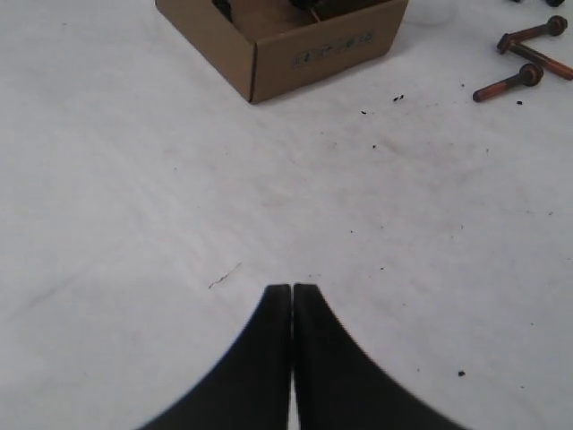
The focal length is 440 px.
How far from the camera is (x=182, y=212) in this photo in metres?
0.262

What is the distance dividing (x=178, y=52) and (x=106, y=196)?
0.496 feet

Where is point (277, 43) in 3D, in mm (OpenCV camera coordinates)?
(-7, -103, 299)

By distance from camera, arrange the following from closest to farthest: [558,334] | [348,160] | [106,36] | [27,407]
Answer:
[27,407] < [558,334] < [348,160] < [106,36]

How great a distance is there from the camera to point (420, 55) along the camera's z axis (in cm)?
40.5

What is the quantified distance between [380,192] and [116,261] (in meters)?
0.167

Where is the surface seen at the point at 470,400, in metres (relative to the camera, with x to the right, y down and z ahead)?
(0.089, 0.099, 0.216)

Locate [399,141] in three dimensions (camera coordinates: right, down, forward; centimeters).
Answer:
(8.3, -4.1, 32.8)

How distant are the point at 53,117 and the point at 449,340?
10.98 inches

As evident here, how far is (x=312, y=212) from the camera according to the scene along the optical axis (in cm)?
27.5

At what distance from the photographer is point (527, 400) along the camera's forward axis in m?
0.220

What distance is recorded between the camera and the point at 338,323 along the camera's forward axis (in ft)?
0.304

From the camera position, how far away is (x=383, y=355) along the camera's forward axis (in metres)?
0.224

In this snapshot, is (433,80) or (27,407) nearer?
(27,407)

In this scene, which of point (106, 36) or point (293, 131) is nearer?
point (293, 131)

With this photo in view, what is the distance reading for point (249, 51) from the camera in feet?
0.981

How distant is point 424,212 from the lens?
288 millimetres

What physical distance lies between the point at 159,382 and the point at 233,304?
5.0 centimetres

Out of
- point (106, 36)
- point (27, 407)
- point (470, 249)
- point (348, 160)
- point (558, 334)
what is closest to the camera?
point (27, 407)

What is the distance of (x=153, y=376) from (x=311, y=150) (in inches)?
6.87

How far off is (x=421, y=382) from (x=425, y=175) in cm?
14.3

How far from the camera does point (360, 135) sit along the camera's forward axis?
1.070ft

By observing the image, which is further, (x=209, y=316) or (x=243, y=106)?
(x=243, y=106)
